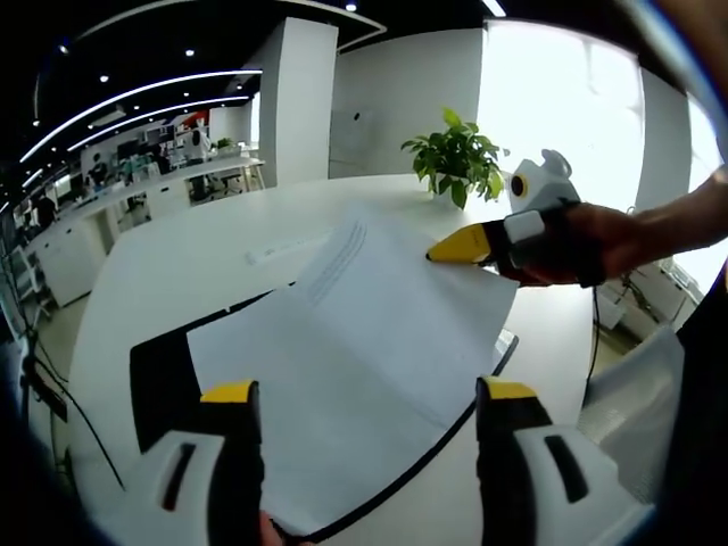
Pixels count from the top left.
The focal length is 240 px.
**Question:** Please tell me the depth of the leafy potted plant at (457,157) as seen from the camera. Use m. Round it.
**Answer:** About 0.71 m.

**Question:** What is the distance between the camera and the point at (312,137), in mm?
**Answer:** Looks like 2532 mm.

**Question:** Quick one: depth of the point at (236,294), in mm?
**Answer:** The camera is 347 mm from the point at (236,294).

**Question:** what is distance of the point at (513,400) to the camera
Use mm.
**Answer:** Around 75 mm.

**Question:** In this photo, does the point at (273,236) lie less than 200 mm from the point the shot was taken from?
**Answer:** No

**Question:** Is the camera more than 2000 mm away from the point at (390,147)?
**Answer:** Yes

